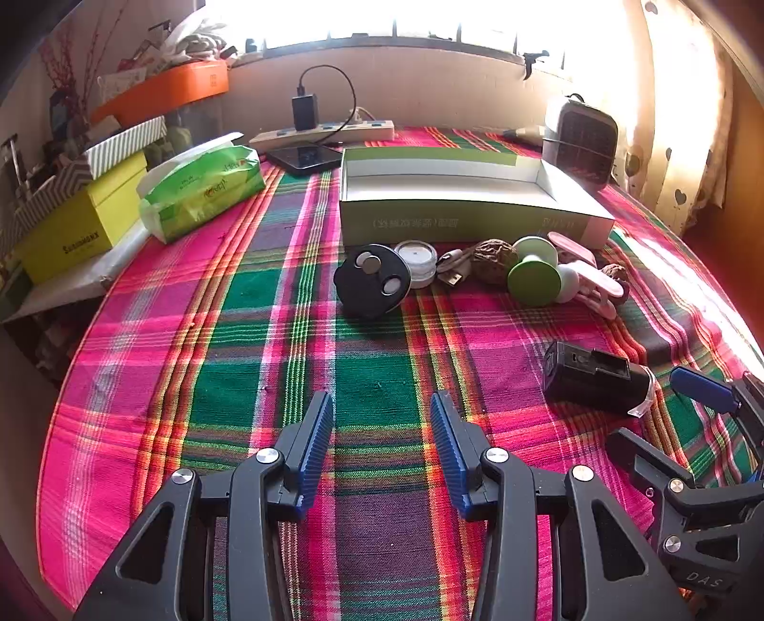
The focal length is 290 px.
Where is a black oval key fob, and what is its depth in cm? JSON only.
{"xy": [372, 281], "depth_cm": 16.0}
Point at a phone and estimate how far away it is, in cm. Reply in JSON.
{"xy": [301, 160], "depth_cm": 33.0}
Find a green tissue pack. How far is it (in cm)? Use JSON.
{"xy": [218, 179], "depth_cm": 24.0}
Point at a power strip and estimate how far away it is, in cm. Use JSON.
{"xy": [370, 130], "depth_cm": 41.2}
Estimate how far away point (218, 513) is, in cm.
6.0
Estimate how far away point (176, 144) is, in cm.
35.7
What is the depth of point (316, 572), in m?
0.079
